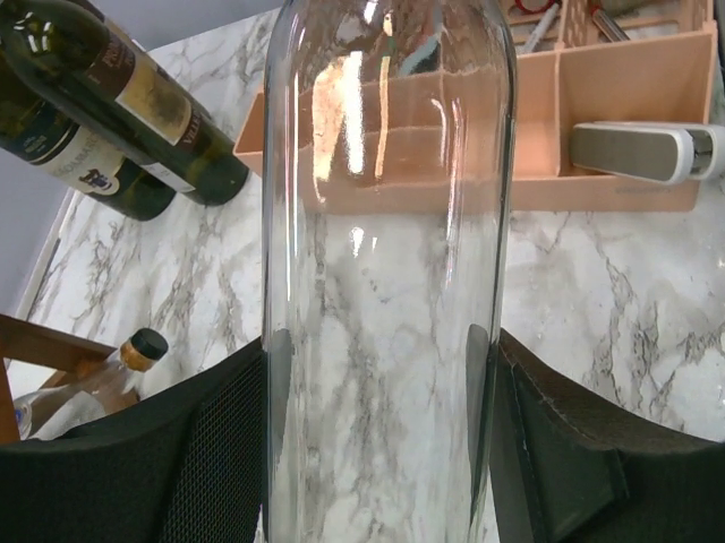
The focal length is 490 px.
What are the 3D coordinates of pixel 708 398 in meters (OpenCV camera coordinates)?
(0.196, 0.072, 0.259)

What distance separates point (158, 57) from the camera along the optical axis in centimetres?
71.5

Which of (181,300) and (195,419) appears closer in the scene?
(195,419)

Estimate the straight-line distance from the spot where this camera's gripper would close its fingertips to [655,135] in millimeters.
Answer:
208

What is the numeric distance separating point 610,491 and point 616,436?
0.016 meters

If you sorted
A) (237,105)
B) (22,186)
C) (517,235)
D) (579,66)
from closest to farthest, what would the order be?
(579,66), (517,235), (237,105), (22,186)

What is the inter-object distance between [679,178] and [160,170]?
0.418 meters

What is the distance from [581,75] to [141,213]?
46.2 cm

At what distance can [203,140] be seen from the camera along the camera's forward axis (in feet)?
1.530

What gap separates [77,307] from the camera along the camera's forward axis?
1.849ft

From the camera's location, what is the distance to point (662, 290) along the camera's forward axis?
29.2cm

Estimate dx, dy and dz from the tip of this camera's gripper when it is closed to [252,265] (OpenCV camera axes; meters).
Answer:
(-0.107, -0.026, 0.316)

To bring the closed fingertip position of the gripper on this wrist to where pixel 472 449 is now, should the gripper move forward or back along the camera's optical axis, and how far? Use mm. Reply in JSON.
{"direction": "back", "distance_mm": 39}

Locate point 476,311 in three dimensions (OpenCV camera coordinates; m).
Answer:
(0.026, 0.009, 0.109)

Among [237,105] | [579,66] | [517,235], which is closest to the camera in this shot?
[579,66]

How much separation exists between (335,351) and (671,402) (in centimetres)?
25.2

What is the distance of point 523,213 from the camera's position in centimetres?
35.8

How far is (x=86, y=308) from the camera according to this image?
1.825ft

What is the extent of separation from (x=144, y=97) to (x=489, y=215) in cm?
38.8

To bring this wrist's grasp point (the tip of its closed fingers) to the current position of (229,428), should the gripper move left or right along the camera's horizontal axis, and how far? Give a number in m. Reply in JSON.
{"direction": "left", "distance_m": 0.031}

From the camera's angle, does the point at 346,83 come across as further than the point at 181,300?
No

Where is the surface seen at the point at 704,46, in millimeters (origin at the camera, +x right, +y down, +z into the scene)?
(190, -125, 255)

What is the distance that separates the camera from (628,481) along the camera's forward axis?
0.160 feet

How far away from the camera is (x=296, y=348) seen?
108 mm

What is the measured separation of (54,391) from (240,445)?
431mm

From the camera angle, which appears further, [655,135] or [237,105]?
[237,105]

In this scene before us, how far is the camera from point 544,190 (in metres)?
0.327
